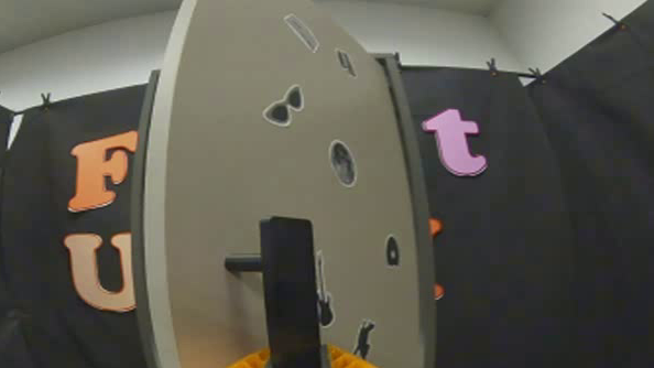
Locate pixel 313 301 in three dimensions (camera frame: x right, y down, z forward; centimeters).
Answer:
(-0.5, 5.7, 13.7)

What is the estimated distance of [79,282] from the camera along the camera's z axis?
2.585 feet

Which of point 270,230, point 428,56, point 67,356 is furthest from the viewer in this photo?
point 428,56

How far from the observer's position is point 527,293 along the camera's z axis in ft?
2.540

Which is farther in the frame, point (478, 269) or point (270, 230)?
point (478, 269)

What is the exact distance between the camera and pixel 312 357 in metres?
0.126

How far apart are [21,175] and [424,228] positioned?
1182 millimetres

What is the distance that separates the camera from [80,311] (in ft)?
2.557

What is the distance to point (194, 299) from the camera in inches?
4.83

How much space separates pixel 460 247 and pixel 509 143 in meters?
0.400

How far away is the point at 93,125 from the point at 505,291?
1426mm

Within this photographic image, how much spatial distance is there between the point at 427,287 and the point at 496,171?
665 millimetres

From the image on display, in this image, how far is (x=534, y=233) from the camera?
0.820 metres

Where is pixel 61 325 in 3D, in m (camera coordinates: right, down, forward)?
(-0.875, 0.493, 0.719)

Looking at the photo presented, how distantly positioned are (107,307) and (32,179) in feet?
1.846

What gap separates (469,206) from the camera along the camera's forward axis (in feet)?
2.846

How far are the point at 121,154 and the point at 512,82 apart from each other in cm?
134.8

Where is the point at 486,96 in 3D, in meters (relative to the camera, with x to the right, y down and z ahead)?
(0.524, -0.343, 0.959)

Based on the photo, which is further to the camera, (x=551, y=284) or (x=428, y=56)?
(x=428, y=56)

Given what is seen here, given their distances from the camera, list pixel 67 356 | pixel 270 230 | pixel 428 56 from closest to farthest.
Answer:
1. pixel 270 230
2. pixel 67 356
3. pixel 428 56

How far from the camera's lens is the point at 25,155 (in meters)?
0.750

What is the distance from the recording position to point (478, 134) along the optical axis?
925mm

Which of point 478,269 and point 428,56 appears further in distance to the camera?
point 428,56
